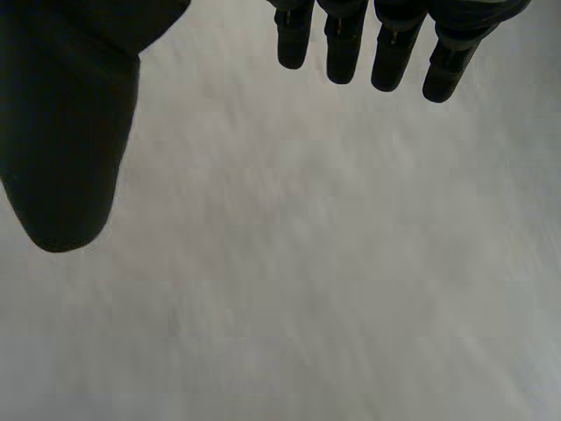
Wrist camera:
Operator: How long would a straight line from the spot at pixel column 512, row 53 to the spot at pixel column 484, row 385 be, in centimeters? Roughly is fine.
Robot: 85 cm
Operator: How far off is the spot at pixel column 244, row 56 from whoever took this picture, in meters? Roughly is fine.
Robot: 0.63 m
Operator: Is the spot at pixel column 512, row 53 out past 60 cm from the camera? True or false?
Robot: True
